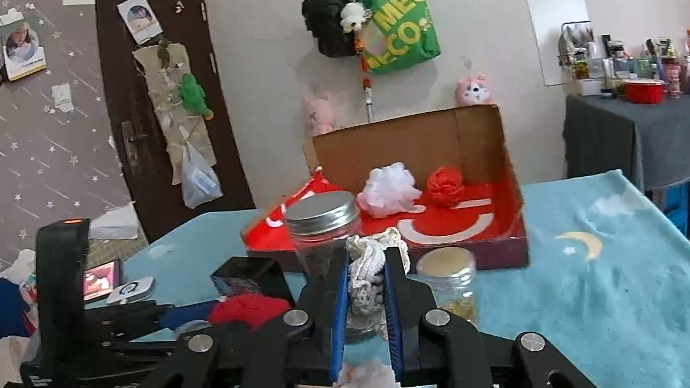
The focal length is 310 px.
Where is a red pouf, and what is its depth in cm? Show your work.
Location: (445, 182)
Edge pixels: (426, 183), (463, 189)
Size in the image = sqrt((463 - 426)^2 + (189 - 183)^2) = 37 px
Physical size: about 6.0 cm
Depth = focal length * physical size / size in the image = 310 * 6.0 / 37 = 50.3 cm
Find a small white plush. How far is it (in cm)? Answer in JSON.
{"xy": [356, 14], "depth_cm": 113.4}
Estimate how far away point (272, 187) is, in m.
1.88
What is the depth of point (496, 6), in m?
1.12
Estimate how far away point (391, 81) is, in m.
1.41
